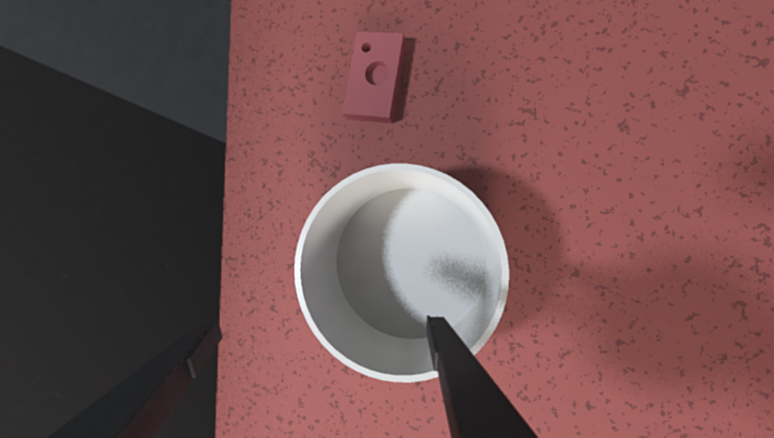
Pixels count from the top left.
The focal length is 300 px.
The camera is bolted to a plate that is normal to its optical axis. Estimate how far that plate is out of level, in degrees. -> 12 degrees
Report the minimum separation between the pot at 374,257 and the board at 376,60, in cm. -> 4.8 centimeters
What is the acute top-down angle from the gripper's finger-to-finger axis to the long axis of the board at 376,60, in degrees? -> 79 degrees
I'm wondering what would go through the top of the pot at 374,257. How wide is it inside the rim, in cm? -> 11.1 centimeters
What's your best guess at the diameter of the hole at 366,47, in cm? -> 0.8 centimeters
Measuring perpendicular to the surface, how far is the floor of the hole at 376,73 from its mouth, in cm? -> 0.6 centimeters
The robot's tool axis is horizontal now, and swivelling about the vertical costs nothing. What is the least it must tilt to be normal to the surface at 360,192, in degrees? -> 1 degree
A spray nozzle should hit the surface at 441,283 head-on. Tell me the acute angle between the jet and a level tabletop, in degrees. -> 90 degrees
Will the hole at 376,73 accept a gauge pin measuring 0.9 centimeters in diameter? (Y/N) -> Y
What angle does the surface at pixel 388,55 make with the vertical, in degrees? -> 90 degrees
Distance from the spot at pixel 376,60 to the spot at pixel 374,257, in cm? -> 14.6 centimeters
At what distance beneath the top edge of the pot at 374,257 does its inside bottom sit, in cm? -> 5.6 centimeters
